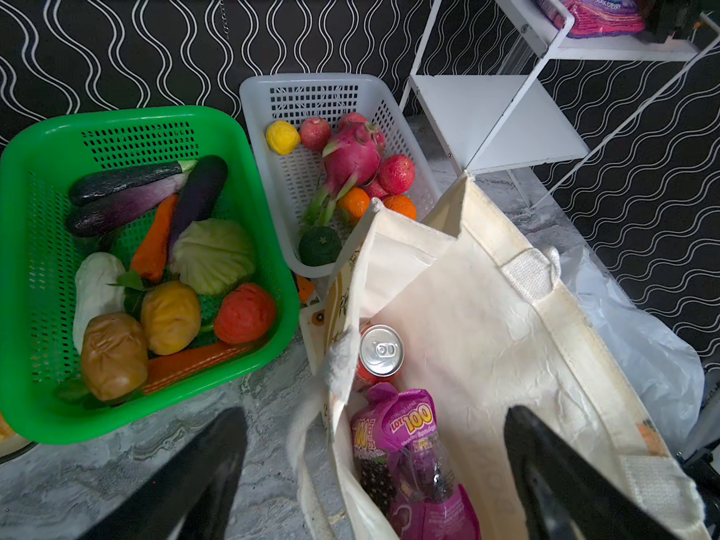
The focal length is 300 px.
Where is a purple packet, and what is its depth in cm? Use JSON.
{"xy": [402, 434], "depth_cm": 30.2}
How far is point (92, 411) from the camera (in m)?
0.299
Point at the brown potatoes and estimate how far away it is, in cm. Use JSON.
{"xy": [114, 356], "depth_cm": 30.2}
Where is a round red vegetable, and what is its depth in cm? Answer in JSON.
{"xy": [244, 312], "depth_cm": 35.3}
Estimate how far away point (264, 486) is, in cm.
35.8
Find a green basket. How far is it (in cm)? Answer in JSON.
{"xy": [141, 122], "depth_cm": 42.3}
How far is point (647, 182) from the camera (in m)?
0.597
